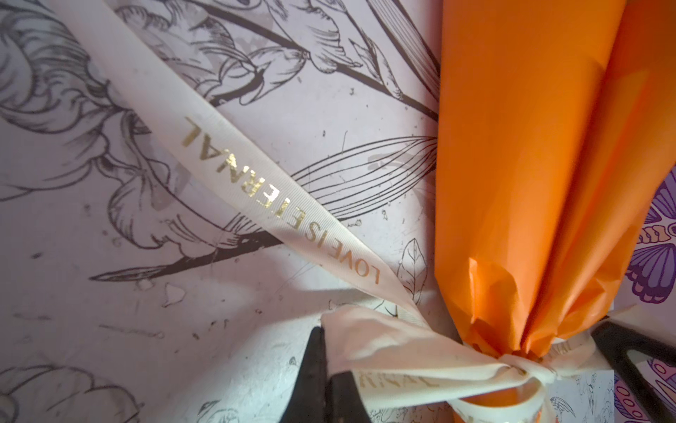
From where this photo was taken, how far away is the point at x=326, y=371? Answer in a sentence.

The point at x=326, y=371 sits about 7.0 cm away.

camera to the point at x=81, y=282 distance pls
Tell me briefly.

7.5 cm or so.

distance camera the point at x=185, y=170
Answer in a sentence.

The camera is 9.1 cm from the point at x=185, y=170.

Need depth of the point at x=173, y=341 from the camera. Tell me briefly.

Close to 8.8 cm.

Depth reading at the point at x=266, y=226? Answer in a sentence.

I'd say 10.6 cm.

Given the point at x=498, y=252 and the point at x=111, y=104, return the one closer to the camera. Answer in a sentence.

That's the point at x=111, y=104.

